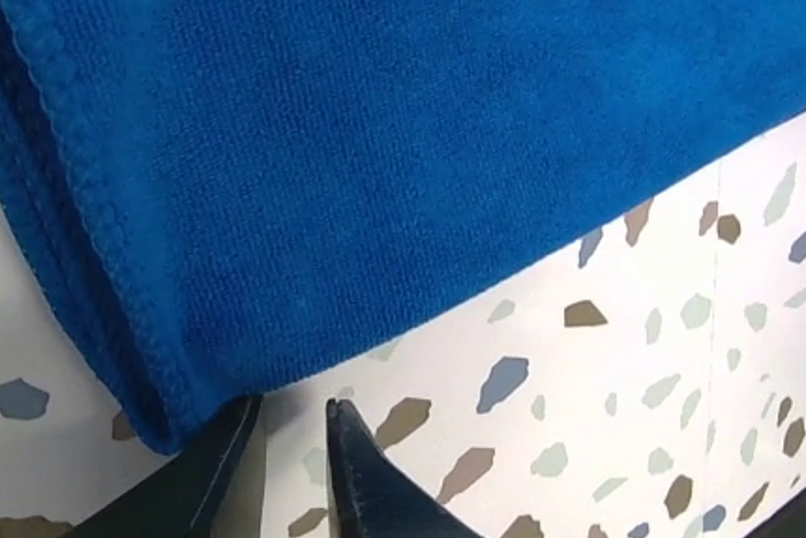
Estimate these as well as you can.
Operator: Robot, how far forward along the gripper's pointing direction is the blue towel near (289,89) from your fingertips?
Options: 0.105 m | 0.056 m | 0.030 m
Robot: 0.030 m
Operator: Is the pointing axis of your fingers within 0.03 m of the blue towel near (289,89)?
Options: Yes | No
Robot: No
